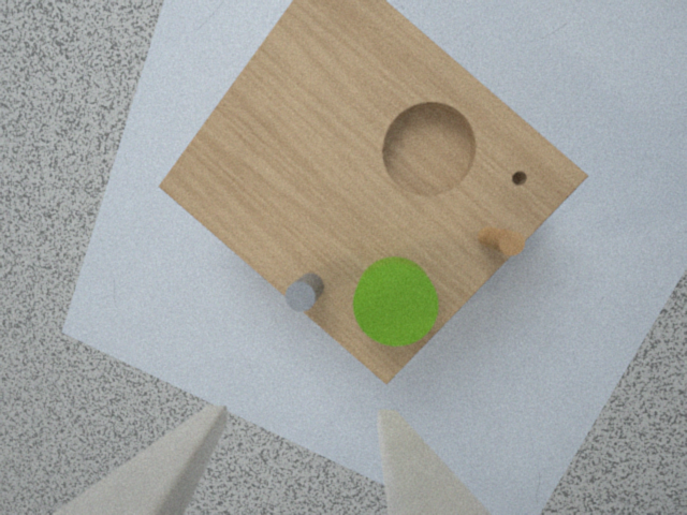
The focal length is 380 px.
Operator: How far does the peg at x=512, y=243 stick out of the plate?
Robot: 2.7 cm.
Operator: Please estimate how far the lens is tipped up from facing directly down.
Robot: 10 degrees.
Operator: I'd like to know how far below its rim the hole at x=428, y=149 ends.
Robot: 0.9 cm.
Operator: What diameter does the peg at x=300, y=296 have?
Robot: 1.0 cm.
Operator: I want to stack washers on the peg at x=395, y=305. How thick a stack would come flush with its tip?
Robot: 1.8 cm.
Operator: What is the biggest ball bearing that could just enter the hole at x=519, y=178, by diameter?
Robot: 0.5 cm.
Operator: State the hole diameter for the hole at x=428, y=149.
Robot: 3.3 cm.
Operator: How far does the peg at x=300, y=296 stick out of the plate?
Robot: 1.8 cm.
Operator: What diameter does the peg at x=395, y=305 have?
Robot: 2.8 cm.
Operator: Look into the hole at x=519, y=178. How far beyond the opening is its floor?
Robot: 0.6 cm.
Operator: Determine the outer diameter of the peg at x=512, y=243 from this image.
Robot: 0.7 cm.
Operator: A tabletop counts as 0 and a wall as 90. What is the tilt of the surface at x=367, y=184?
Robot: 0 degrees.
